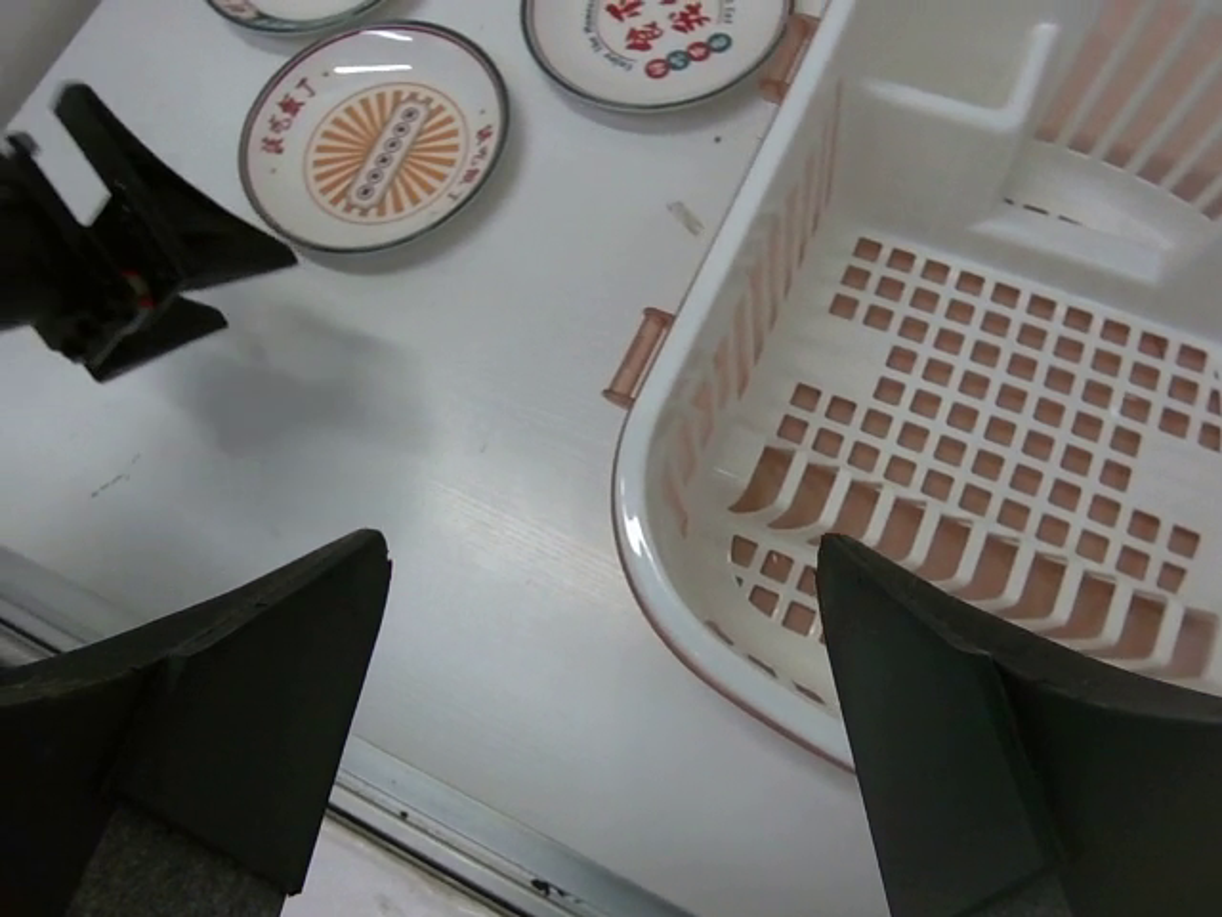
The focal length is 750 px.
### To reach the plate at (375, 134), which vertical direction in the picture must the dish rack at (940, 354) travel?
up

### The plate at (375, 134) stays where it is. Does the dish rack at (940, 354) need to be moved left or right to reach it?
left

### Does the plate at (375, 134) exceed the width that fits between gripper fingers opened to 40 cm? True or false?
false

